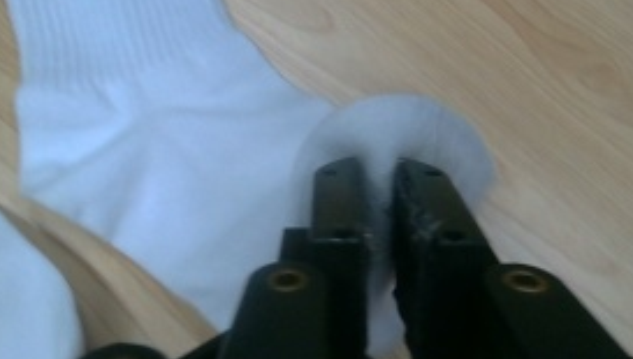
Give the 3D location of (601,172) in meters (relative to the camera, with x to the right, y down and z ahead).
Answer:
(0.106, -0.003, 0.185)

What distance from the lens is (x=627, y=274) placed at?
0.577ft

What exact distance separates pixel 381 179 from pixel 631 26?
15.4 cm

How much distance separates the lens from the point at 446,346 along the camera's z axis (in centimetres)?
7.8

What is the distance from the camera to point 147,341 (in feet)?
0.516

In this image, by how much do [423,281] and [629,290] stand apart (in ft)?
0.450

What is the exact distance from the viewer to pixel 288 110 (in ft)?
0.591

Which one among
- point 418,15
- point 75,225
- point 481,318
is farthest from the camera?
point 418,15

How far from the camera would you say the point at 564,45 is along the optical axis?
0.197 metres

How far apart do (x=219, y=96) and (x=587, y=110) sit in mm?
139

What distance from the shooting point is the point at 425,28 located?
0.193 meters

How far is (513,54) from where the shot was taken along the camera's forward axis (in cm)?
19.4

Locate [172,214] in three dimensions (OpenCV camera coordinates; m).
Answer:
(-0.047, 0.012, 0.168)

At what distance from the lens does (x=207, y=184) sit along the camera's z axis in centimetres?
17.1

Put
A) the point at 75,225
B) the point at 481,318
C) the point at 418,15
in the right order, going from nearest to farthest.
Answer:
the point at 481,318 → the point at 75,225 → the point at 418,15

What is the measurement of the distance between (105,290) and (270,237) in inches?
2.14

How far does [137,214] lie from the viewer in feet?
0.547

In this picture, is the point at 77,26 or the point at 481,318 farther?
the point at 77,26

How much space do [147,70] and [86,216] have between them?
0.055 metres

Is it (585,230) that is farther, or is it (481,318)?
(585,230)

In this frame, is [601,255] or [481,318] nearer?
[481,318]

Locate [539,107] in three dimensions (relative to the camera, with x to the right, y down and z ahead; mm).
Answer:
(84, -27, 189)

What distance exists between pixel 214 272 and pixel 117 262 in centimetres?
3.1
